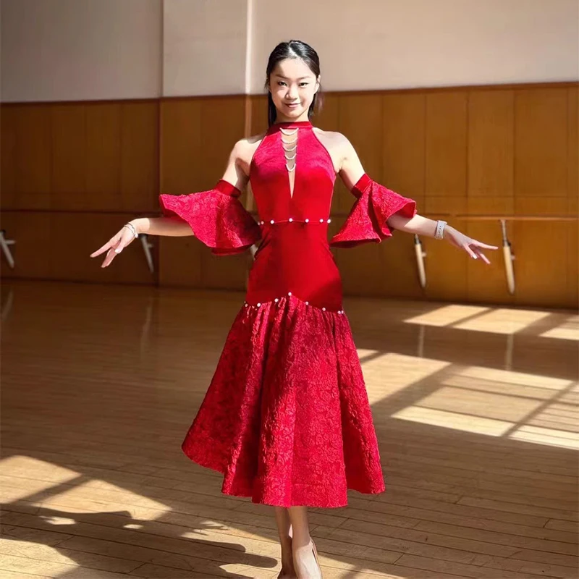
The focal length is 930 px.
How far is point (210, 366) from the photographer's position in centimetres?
641

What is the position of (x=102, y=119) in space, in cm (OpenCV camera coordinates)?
(-247, -224, 1226)

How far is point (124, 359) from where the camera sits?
6.64m

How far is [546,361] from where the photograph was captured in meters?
6.65

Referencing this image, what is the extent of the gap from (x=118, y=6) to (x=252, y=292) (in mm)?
10206

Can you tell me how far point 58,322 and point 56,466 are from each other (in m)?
4.85

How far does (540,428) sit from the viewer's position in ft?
15.2

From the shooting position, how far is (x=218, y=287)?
38.0 feet

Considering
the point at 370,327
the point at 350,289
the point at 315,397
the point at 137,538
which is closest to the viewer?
the point at 315,397

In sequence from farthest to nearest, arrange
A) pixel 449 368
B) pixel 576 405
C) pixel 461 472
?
pixel 449 368, pixel 576 405, pixel 461 472

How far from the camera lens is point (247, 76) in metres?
11.1

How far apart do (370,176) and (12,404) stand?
6328mm

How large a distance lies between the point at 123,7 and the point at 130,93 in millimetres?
1082

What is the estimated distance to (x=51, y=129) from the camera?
12.6m

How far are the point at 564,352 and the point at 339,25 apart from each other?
206 inches

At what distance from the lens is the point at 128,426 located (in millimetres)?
4637

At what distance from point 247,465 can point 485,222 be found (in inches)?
321

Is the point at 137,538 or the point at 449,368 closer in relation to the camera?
the point at 137,538

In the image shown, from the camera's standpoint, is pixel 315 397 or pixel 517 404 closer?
pixel 315 397

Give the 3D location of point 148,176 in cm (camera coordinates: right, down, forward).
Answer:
(-183, -145, 1202)

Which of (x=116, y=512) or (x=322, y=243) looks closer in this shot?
(x=322, y=243)

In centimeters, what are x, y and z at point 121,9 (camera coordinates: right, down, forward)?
(-215, -357, 1188)

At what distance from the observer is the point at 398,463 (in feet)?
13.1
